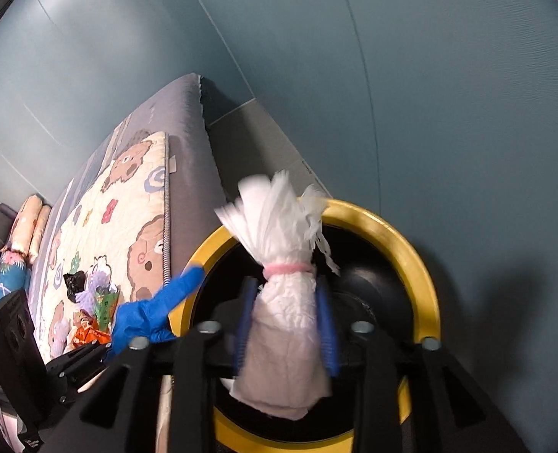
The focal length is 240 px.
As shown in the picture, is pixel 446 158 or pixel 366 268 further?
pixel 366 268

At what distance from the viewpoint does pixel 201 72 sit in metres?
1.29

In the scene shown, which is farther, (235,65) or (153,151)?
(235,65)

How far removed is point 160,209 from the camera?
0.41m

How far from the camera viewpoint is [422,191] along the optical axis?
0.791 feet

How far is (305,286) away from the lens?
0.11 meters

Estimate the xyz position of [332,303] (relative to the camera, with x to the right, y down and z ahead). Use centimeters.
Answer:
(2.3, 3.3, 9.6)

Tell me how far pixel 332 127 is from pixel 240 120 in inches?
48.13

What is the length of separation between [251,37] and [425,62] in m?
0.66

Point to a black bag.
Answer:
(74, 282)

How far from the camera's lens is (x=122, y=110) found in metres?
1.25

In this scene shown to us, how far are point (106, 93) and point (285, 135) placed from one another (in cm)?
132.3

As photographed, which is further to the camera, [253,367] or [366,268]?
[366,268]

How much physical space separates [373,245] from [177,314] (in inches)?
8.88

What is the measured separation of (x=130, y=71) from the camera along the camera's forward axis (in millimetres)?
1069

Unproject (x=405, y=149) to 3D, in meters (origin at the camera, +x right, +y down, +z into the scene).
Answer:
(0.145, -0.088, 0.231)

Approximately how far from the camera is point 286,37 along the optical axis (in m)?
0.34

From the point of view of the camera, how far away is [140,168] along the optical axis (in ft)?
1.73
